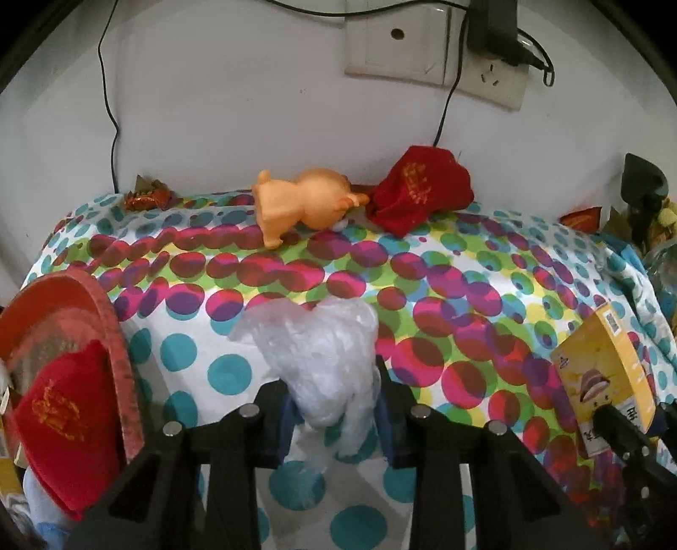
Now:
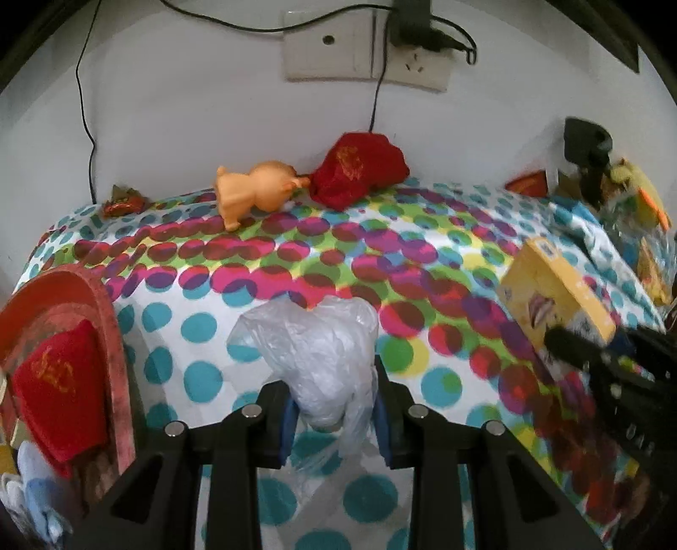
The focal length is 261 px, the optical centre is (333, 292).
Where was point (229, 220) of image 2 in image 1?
[269, 236]
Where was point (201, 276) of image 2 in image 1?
[234, 305]
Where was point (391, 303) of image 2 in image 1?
[454, 364]
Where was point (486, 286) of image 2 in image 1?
[546, 344]
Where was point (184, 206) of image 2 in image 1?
[216, 208]
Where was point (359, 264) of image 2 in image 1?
[421, 310]
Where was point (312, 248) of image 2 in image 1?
[368, 284]
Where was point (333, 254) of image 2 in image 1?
[392, 294]
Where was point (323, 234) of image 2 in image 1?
[380, 266]
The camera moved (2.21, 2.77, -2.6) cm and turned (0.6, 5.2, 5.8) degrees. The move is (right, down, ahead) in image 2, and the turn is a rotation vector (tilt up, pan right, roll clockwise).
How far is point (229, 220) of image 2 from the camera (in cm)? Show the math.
In image 1: (269, 236)
Lens distortion: too large to triangulate
Depth by eye ≈ 19.5 cm
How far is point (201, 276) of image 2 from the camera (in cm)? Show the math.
In image 1: (234, 305)
Lens distortion: too large to triangulate
Depth by eye ≈ 17.1 cm
